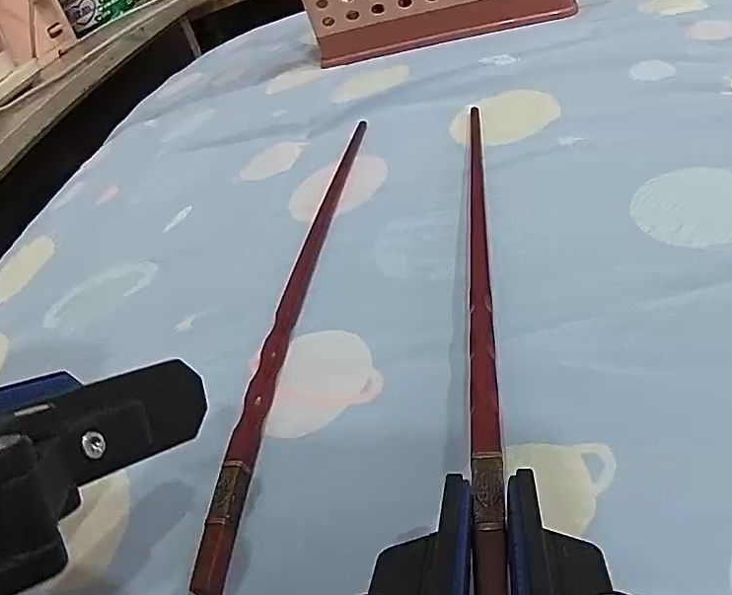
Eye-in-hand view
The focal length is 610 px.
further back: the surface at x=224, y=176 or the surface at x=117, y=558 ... surface at x=224, y=176
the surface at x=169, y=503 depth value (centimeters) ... 17.2
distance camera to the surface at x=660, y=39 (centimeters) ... 29.2
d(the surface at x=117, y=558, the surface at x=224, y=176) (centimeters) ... 22.0
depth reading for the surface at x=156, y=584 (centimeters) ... 15.2
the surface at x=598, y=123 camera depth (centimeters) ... 24.1
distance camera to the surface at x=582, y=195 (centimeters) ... 20.8
